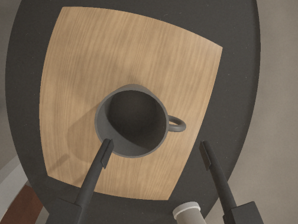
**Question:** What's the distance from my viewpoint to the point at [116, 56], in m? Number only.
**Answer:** 0.198

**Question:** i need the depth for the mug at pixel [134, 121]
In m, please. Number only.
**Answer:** 0.226

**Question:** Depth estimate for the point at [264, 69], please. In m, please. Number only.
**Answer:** 0.376

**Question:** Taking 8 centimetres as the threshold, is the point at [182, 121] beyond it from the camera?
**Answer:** Yes

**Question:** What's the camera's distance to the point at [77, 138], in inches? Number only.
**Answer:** 9.0

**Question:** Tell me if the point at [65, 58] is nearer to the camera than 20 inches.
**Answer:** Yes

